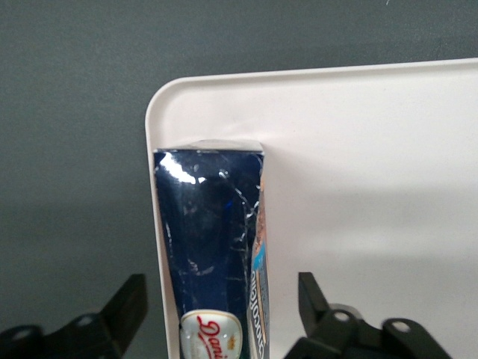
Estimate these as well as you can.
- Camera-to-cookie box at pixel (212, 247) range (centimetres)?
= 11.8
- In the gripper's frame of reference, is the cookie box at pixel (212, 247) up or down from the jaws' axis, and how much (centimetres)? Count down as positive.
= -3.4
